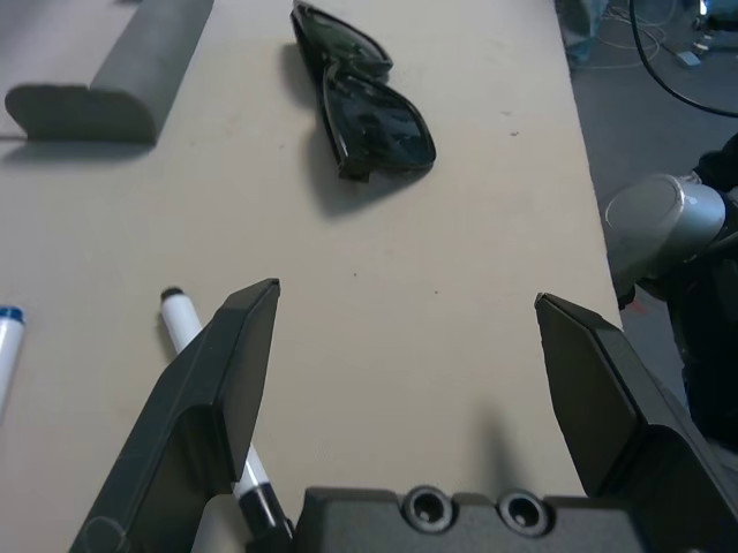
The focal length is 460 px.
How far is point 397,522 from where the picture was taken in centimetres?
5.7

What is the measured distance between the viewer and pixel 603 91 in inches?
57.84

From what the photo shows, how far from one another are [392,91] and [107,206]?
5.25 inches

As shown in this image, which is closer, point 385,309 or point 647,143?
point 385,309

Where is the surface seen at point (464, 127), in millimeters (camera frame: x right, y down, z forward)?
(48, -74, 223)

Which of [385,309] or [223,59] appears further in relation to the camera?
[223,59]

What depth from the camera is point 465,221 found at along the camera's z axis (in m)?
0.183

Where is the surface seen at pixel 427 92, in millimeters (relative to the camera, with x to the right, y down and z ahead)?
(32, -98, 239)

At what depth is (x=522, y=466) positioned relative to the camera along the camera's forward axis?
12.6 cm

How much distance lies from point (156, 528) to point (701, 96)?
1907 millimetres

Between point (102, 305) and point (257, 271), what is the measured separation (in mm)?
52

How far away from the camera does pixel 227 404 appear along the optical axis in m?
0.081

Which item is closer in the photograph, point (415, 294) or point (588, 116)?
point (415, 294)

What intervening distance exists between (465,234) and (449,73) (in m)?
0.123

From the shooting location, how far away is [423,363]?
14.4cm

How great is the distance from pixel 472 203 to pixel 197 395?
14.3cm

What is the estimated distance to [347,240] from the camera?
6.83 inches

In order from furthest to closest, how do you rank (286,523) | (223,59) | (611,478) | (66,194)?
(223,59) > (66,194) > (286,523) > (611,478)

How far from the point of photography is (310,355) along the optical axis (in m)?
0.143

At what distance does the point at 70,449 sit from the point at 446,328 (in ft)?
0.377

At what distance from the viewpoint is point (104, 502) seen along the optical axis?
0.062 metres

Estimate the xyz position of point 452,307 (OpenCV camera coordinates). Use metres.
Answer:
(0.030, 0.010, 0.157)

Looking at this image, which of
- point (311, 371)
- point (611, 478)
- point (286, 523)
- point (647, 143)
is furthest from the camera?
point (647, 143)
